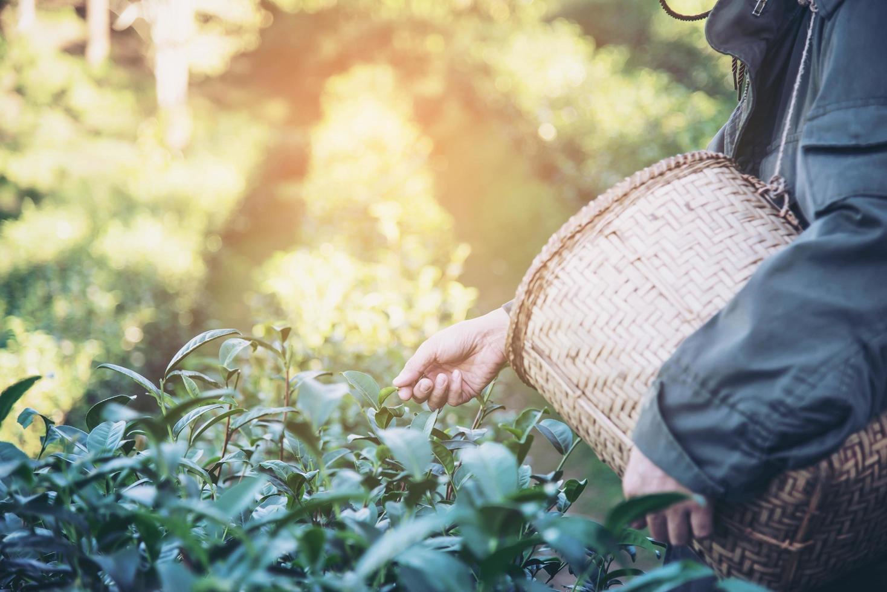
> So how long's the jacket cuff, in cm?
12.1
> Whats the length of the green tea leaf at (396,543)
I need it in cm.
9.1
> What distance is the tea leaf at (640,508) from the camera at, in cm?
97.8
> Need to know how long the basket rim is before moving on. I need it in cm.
33.8
